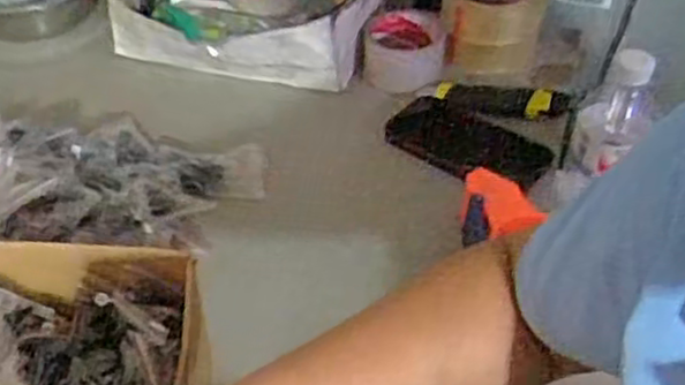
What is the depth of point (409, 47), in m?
0.915
